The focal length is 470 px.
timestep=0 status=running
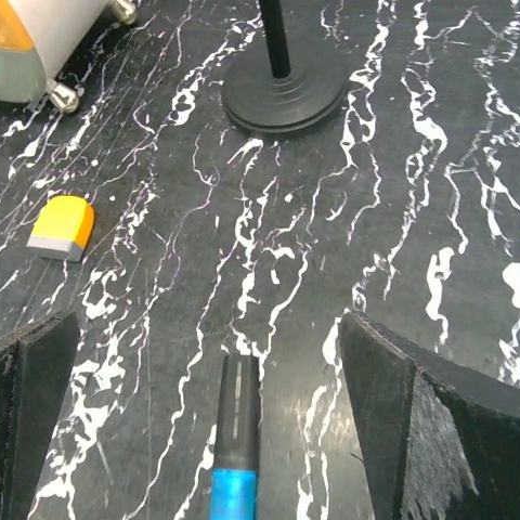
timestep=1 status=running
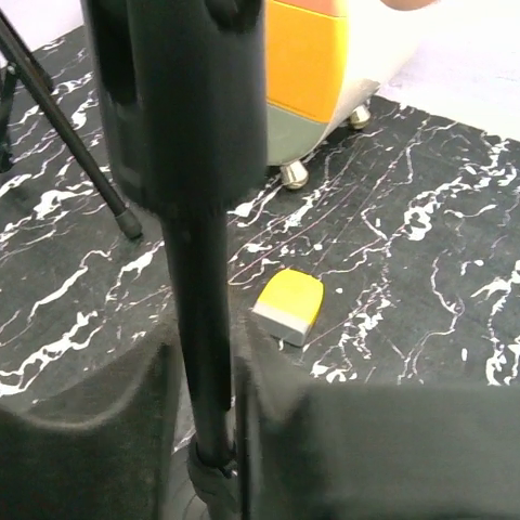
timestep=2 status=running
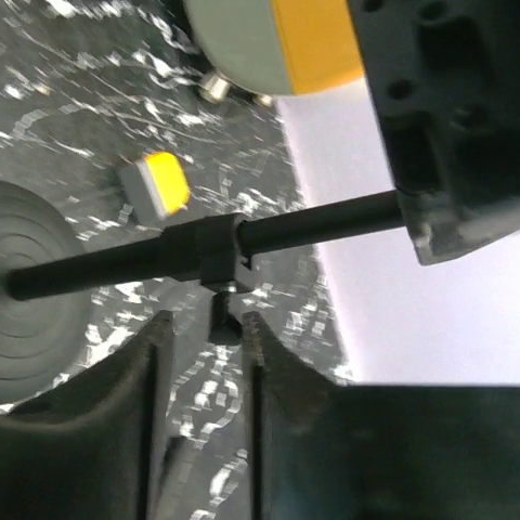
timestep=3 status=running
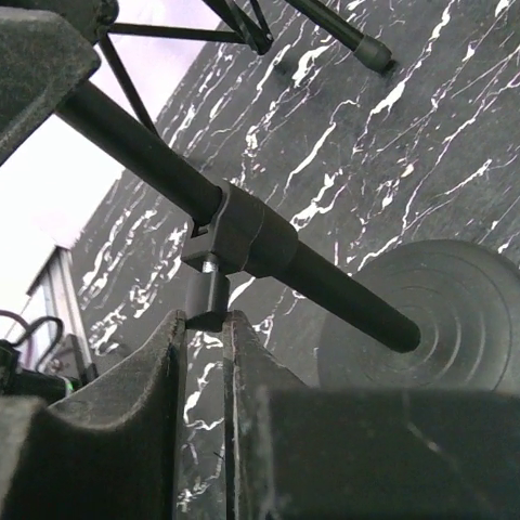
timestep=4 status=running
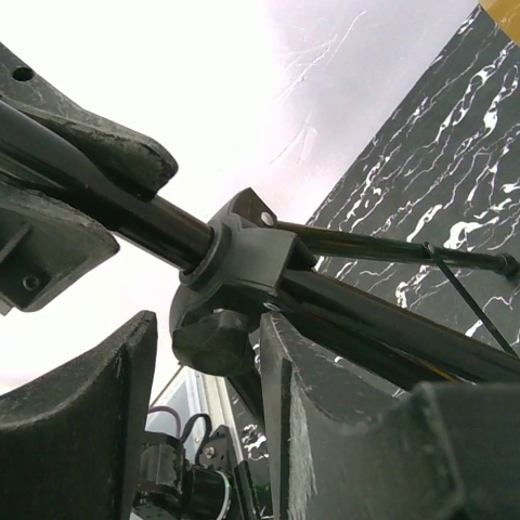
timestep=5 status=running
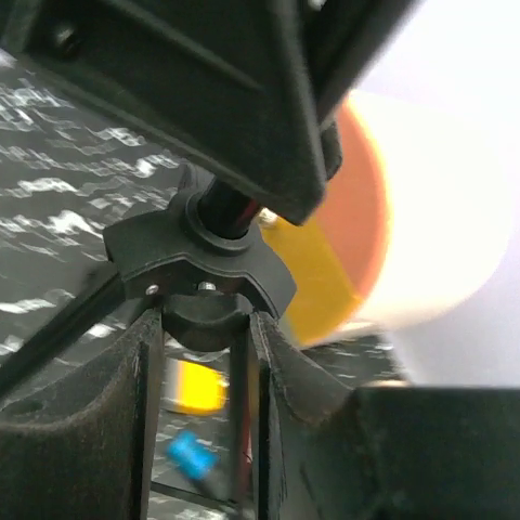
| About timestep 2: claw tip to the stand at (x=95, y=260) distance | 6.8 centimetres |
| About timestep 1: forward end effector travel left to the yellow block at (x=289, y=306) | 11.6 centimetres |
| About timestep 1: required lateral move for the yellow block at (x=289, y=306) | Right |
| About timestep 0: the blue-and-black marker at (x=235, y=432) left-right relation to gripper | Right |
